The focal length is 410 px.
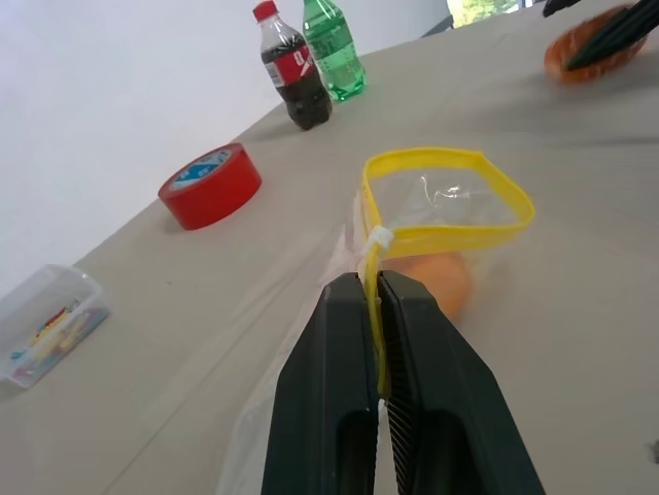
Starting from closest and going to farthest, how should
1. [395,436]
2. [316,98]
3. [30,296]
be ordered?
1. [395,436]
2. [30,296]
3. [316,98]

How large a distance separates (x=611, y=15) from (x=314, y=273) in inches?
11.62

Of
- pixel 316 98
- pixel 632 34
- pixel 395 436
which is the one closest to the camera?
pixel 395 436

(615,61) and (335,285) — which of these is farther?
(615,61)

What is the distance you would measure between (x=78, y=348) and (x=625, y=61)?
0.523m

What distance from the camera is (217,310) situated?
0.305 metres

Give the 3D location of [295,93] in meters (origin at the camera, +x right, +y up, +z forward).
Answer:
(-0.047, 0.206, 0.528)

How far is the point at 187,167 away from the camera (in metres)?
0.505

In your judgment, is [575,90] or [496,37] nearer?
[575,90]

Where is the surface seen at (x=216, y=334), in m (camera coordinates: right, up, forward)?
(-0.080, -0.059, 0.282)

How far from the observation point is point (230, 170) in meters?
0.447

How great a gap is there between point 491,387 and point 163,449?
0.215 metres

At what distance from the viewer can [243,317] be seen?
284mm

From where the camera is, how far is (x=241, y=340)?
10.43 inches

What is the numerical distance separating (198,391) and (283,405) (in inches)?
8.11

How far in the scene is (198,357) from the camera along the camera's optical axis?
27.1 centimetres

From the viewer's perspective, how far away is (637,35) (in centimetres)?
28.6

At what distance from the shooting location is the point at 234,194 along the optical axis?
0.451 meters

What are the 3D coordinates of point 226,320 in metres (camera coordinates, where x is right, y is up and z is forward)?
(-0.075, -0.050, 0.291)

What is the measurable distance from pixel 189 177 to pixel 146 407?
0.289 metres

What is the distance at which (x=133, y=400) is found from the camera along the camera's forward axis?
0.869 ft
